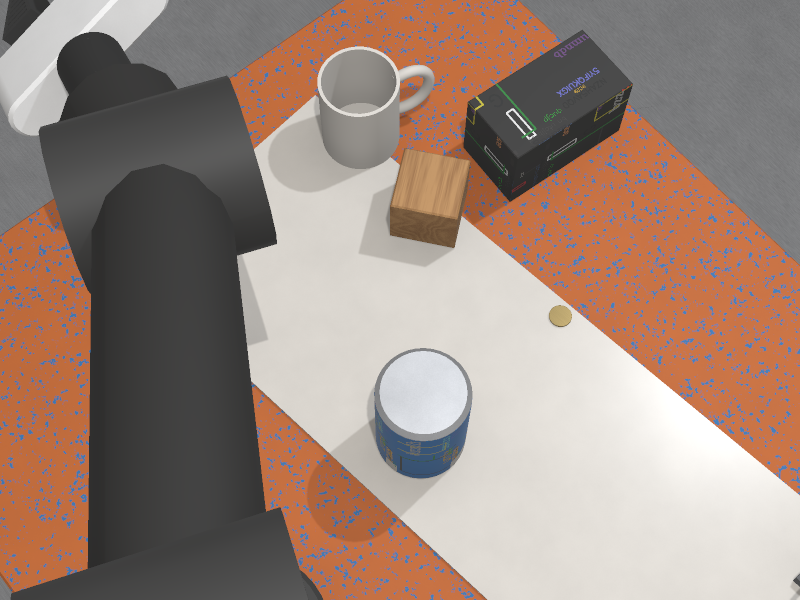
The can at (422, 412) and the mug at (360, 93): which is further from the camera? the mug
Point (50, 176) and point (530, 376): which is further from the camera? point (530, 376)
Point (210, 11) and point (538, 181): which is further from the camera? point (210, 11)
